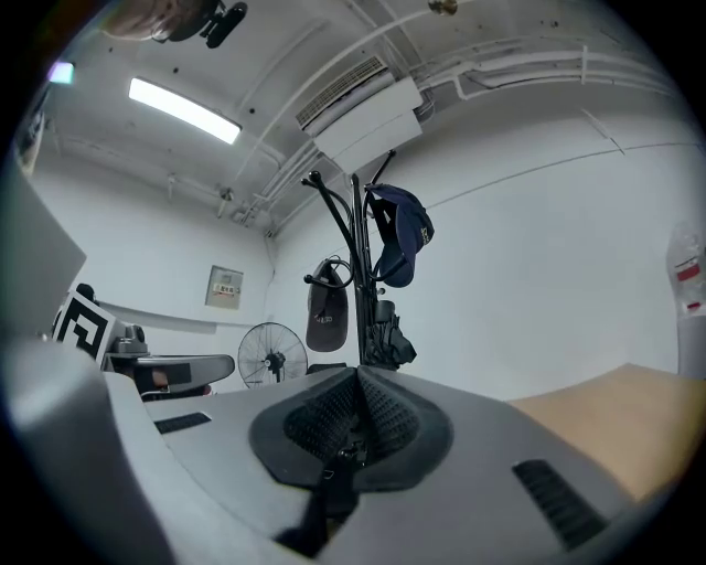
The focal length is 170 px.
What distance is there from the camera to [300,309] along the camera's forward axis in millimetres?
1934

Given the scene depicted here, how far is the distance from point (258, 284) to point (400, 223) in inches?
106.35

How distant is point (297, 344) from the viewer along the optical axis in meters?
1.63

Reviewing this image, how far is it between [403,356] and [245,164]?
229.2cm

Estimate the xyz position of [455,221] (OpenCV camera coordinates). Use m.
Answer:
(0.704, -0.441, 1.034)

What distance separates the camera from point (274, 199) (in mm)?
2089

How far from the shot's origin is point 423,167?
4.153 ft

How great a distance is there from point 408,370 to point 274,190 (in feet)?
8.23

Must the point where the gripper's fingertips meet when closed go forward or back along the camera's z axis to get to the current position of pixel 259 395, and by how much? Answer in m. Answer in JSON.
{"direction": "back", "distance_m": 0.047}

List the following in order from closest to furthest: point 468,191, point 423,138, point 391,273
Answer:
point 391,273 → point 468,191 → point 423,138

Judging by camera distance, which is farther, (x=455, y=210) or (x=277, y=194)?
(x=277, y=194)

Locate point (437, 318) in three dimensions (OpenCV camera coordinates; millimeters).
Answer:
(531, 223, 1001)

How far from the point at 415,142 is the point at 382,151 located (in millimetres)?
399

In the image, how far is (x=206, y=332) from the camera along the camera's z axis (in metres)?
1.72

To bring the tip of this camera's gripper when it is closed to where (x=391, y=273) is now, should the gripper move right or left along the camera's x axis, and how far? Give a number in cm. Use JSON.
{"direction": "right", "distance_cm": 7.6}

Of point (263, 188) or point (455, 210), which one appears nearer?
point (455, 210)

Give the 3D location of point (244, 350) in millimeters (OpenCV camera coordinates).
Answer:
(-1225, 737, 1580)

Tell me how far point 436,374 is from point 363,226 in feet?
3.31

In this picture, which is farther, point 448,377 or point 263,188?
point 263,188

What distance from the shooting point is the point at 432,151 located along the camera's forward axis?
1227mm

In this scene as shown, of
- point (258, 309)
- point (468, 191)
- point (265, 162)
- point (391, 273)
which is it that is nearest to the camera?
point (391, 273)

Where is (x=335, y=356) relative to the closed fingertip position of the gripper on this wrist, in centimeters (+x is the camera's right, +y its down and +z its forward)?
(-17.1, 62.9, 137.0)

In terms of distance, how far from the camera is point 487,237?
0.89 m

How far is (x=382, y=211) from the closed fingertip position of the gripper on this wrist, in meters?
0.41

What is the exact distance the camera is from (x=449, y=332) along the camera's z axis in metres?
0.94

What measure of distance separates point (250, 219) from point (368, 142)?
208.3 centimetres

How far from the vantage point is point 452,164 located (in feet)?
3.58
